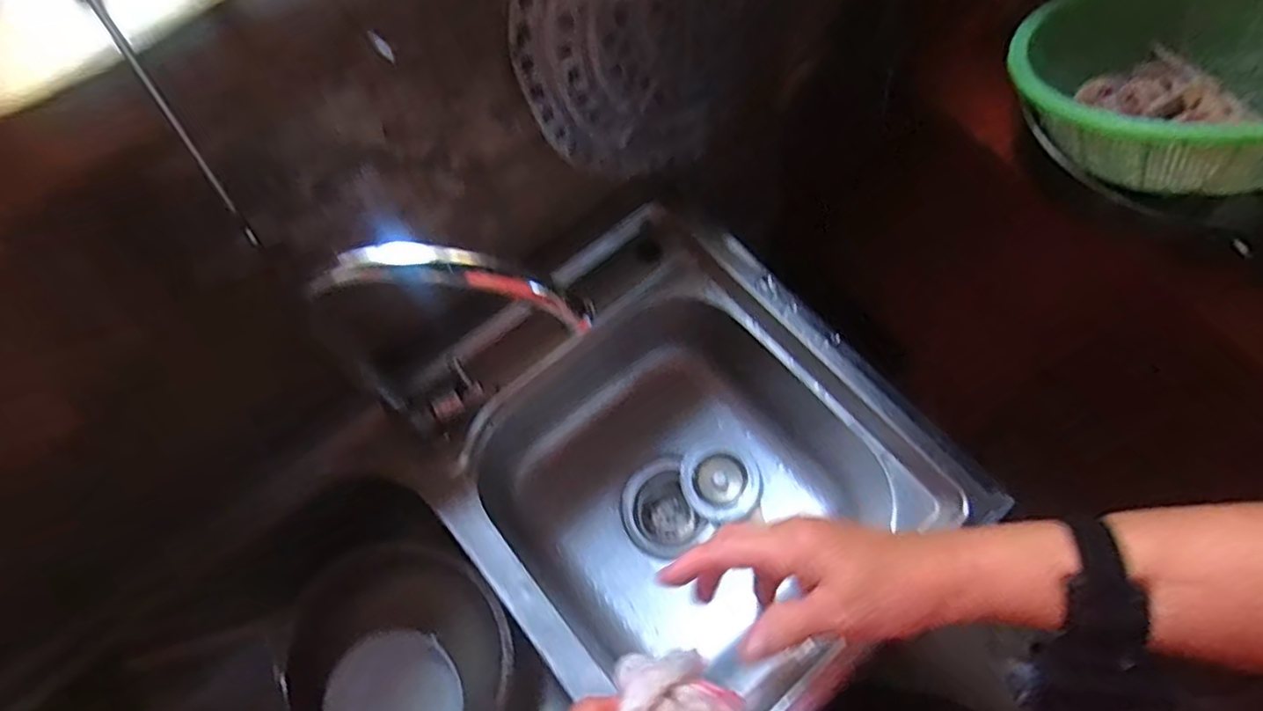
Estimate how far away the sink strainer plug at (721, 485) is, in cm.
70.5
